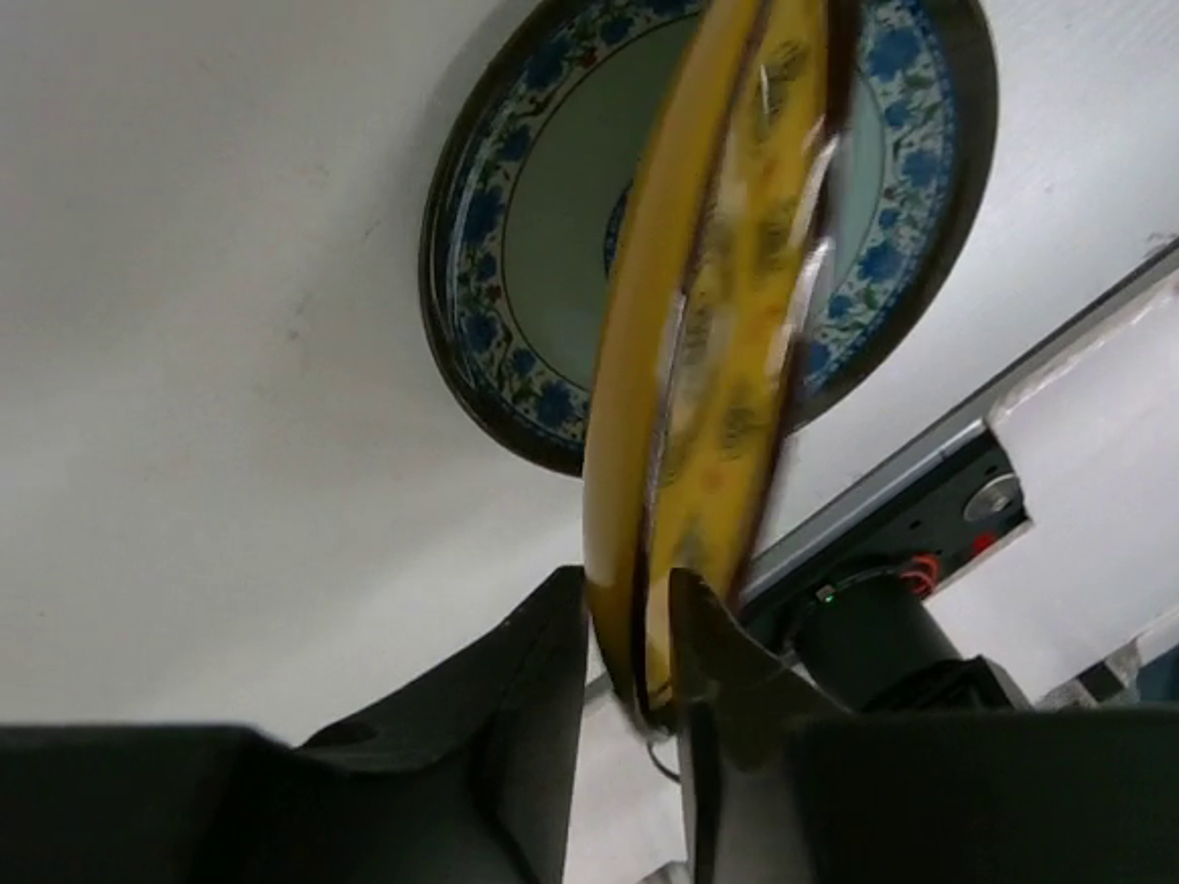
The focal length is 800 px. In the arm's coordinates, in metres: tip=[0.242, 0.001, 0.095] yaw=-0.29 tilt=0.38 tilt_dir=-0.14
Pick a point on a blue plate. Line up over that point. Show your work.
Blue plate: pixel (552, 130)
Spot straight below the gripper: (512, 343)
Gap right in the image ≈ 0.015 m
Gap up in the image ≈ 0.050 m
Image right, in the arm's axes = (cos(yaw), sin(yaw)) = (cos(-0.29), sin(-0.29)) = (0.958, -0.286)
Image up, in the arm's axes = (-sin(yaw), cos(yaw)) = (0.286, 0.958)
Move = gap right × image right + gap up × image up = 0.015 × (0.958, -0.286) + 0.050 × (0.286, 0.958) = (0.029, 0.044) m
New position = tip + move = (0.242, 0.001) + (0.029, 0.044) = (0.271, 0.045) m
Distance to move = √(0.029² + 0.044²) = 0.053 m
Lined up before the move (within 0.02 m)? 0.053 ≥ 0.02, so no
